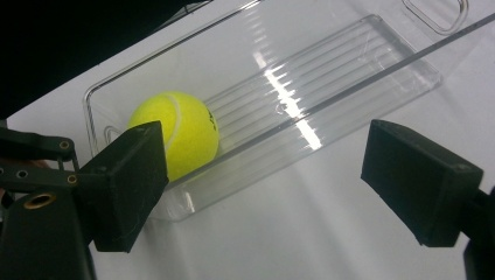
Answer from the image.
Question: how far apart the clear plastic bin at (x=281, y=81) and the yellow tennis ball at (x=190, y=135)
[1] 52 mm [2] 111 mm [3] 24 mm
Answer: [2] 111 mm

